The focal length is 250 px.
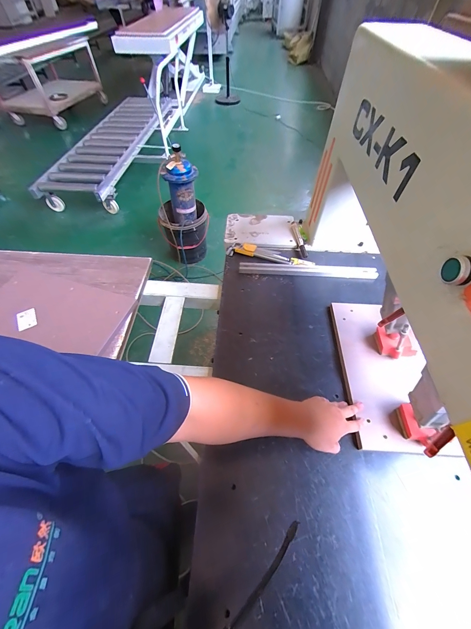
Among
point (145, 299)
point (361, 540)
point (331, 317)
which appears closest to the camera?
point (361, 540)

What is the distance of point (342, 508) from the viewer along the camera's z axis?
448mm

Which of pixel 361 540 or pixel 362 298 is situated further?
pixel 362 298

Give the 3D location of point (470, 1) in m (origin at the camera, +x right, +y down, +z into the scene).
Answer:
(0.280, -0.374, 0.296)

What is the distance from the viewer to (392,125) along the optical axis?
0.385 metres

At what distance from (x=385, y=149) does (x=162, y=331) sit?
0.613 meters

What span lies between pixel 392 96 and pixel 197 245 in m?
1.502

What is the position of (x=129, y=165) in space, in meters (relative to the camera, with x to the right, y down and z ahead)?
(-1.012, -1.432, 2.374)

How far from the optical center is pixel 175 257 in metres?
1.900

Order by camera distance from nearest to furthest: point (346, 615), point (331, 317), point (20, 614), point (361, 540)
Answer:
point (20, 614), point (346, 615), point (361, 540), point (331, 317)

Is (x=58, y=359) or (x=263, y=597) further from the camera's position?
(x=263, y=597)

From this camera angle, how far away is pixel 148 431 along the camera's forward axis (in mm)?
262

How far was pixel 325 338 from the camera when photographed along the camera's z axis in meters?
0.645

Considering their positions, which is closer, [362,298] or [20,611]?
[20,611]

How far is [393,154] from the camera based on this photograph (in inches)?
14.78

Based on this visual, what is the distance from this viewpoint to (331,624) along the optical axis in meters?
0.368

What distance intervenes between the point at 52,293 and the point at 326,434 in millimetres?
775

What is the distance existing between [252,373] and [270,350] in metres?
0.073

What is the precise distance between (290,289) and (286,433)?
0.446 metres

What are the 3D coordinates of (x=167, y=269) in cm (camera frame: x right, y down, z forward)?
(-49.3, -32.3, 179.7)

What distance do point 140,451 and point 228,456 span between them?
0.963 feet

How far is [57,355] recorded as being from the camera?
0.752ft

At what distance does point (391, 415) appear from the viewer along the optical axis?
0.514 meters
